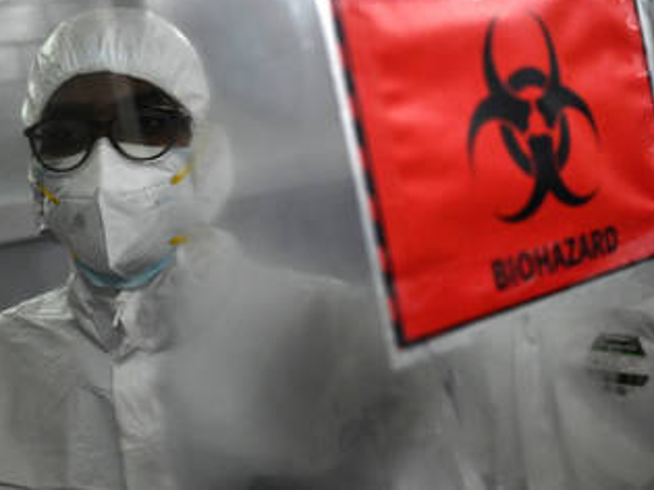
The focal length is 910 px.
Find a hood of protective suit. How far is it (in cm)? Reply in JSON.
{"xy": [144, 63], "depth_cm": 77.0}
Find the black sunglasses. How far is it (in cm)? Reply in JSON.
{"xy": [119, 131], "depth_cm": 76.8}
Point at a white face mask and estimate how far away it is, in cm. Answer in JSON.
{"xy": [121, 212], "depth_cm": 77.7}
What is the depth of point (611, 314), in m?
0.93
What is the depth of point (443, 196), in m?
0.80
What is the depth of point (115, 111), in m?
0.77
